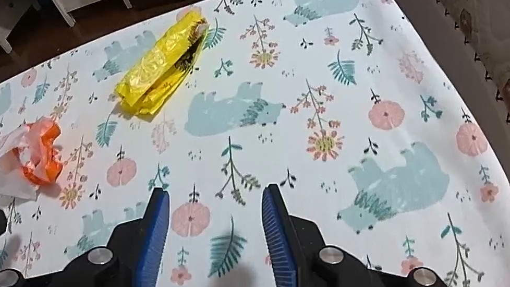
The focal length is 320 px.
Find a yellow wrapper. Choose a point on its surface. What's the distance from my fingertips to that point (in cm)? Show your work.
Where the fingertips would meet: pixel (217, 201), depth ≈ 12.9 cm
Yellow wrapper: pixel (156, 76), depth ≈ 22.9 cm
Forward = object depth - fingertip depth = 22.9 - 12.9 = 10.0 cm
Right of the fingertips ≈ -4.3 cm
Down from the fingertips ≈ -6.3 cm
Straight-line distance = sqrt(forward^2 + right^2 + down^2) = sqrt(10.0^2 + (-4.3)^2 + (-6.3)^2) = 12.6 cm
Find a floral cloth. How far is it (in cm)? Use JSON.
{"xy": [313, 90], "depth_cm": 20.1}
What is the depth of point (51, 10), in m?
1.755
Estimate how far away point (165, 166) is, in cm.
20.0
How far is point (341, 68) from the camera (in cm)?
20.5
